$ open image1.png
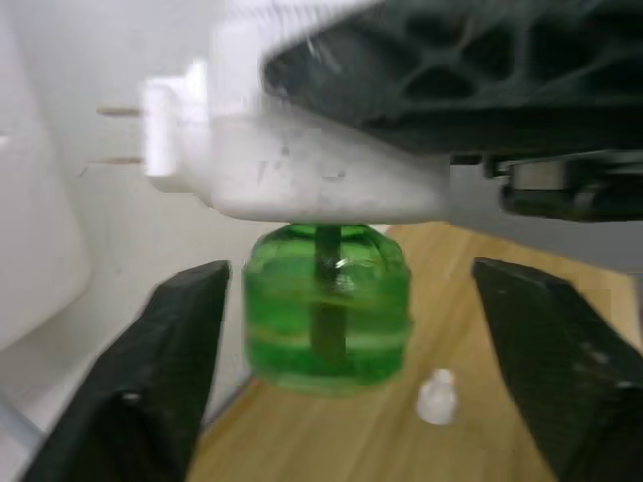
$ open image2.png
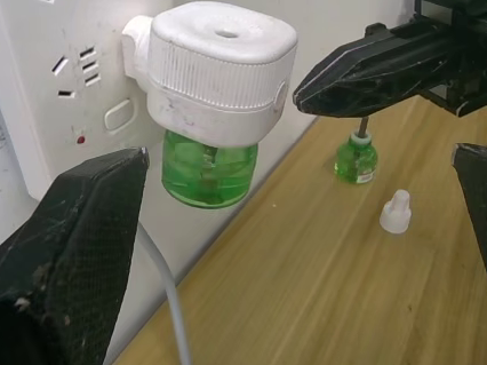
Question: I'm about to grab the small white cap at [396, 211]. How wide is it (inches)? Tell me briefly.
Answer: Close to 1.1 in.

